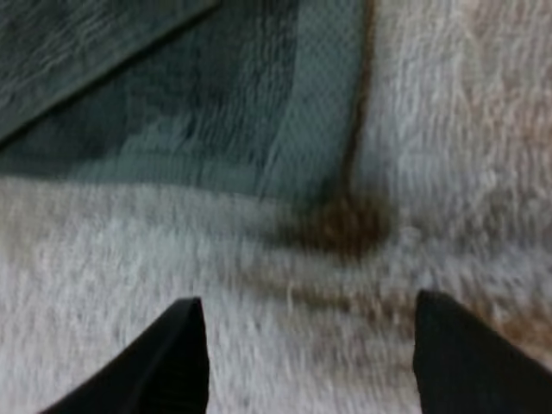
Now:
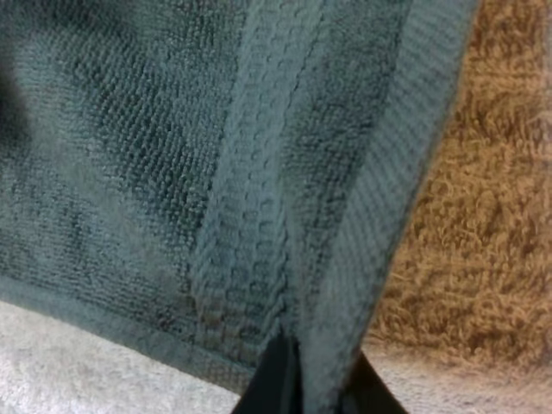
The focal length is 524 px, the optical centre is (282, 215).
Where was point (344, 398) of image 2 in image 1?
on the gripper
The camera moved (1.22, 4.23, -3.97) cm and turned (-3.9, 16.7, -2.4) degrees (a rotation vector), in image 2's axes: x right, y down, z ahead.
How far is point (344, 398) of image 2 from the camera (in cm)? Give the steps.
In image 1: it moves with the camera, so can't triangulate
Depth by eye: about 7.0 cm
